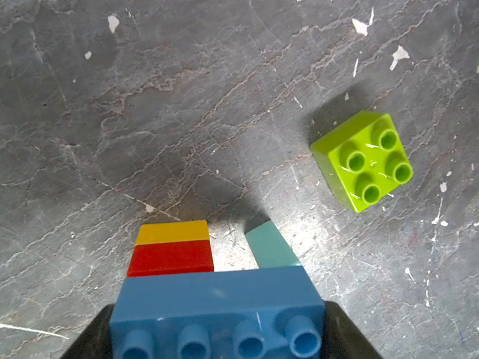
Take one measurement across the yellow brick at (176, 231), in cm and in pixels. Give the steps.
Physical span ≈ 2.9 cm
Edge pixels: (138, 235), (207, 229)
Apparent span = √((207 − 138)² + (235 − 229)²) = 69 px
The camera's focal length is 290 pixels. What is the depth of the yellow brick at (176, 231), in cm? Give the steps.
Distance from the camera = focal length × physical span / apparent span = 290 × 2.9 / 69 = 12.2 cm
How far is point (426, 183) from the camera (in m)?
0.153
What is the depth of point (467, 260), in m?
0.167
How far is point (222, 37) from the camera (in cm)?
12.4
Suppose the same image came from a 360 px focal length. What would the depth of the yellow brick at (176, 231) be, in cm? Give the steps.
Distance from the camera = focal length × physical span / apparent span = 360 × 2.9 / 69 = 15.1 cm
